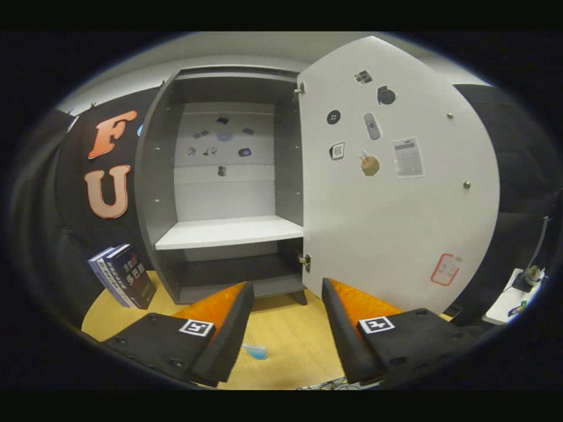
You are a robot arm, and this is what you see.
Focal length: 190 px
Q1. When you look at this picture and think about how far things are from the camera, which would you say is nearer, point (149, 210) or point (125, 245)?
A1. point (149, 210)

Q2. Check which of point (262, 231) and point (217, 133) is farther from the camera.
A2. point (217, 133)

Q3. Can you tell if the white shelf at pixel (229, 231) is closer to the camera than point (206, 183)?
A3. yes

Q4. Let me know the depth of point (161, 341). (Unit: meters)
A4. approximately 0.051 metres

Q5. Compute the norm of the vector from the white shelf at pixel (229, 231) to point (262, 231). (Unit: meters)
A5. approximately 0.092 metres

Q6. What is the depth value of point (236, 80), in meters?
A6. approximately 0.454 metres

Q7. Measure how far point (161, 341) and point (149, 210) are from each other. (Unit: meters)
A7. approximately 0.416 metres

